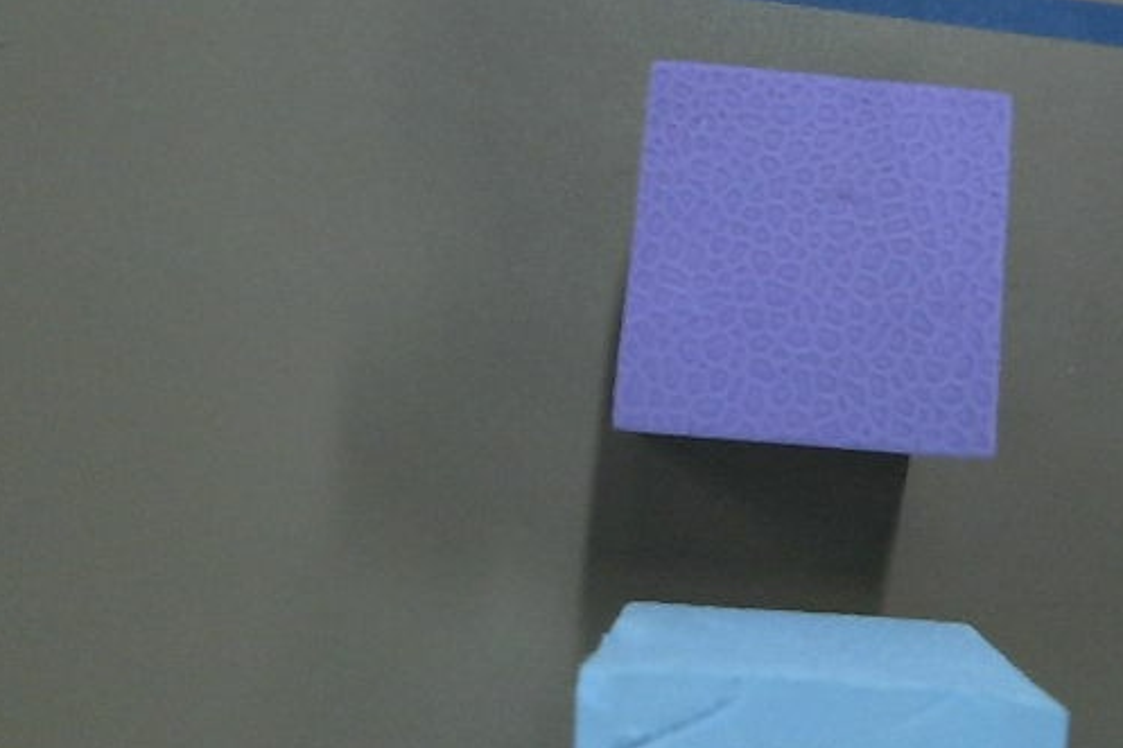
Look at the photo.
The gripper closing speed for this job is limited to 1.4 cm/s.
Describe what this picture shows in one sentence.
A purple block with a cell-like textured top sits on a plain grey surface, with a light blue angular object at the bottom edge and a blue strip at the top right.
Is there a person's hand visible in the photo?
No, there is no hand in view.
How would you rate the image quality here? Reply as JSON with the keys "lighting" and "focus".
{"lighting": "somewhat dim, with shadows", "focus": "slightly soft"}
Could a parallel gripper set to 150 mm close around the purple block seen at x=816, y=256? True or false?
True
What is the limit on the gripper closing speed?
1.4 cm/s
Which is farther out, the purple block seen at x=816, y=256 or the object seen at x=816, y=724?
The purple block is further.
